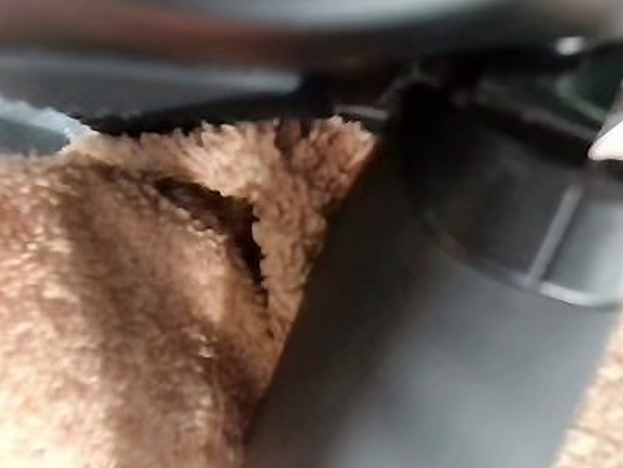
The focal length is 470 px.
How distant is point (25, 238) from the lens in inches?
3.02

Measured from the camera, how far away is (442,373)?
57 millimetres

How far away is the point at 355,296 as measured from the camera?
62 mm

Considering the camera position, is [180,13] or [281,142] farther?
[281,142]

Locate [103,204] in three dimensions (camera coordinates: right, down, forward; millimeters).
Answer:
(-37, -5, 82)

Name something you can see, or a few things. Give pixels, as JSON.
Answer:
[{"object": "fleece", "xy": [80, 369]}]

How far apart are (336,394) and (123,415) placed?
4.2 cm

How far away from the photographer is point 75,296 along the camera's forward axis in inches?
3.09

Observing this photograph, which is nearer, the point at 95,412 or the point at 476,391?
the point at 476,391

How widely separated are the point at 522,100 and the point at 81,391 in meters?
0.079

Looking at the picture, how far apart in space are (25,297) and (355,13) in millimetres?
66

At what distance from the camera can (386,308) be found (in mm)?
59

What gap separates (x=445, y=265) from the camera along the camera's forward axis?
0.057 meters

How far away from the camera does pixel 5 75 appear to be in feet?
0.197

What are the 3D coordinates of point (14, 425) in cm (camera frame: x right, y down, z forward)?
(-5.0, 3.2, 7.4)

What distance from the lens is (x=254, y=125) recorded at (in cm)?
7.2
